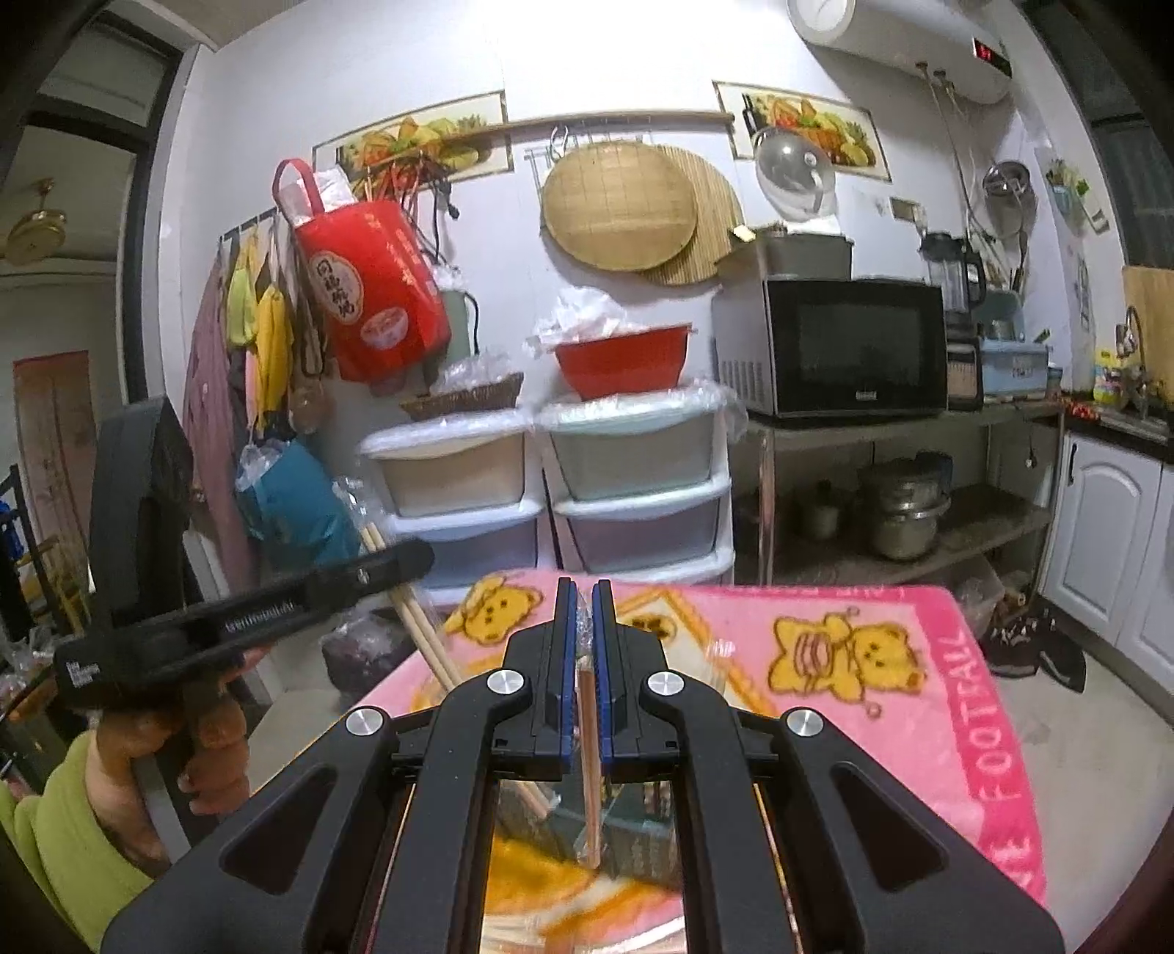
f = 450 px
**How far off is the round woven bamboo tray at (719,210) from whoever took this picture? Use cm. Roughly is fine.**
96

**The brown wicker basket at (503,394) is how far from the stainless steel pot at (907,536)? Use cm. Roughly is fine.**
94

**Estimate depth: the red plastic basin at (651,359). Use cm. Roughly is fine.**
78

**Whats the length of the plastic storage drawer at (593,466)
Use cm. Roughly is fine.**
28

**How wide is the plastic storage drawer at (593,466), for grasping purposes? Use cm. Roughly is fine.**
12

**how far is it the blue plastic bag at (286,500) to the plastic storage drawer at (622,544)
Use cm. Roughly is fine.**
78

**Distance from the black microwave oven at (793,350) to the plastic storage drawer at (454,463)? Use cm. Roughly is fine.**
66

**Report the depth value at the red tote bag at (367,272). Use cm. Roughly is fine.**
76

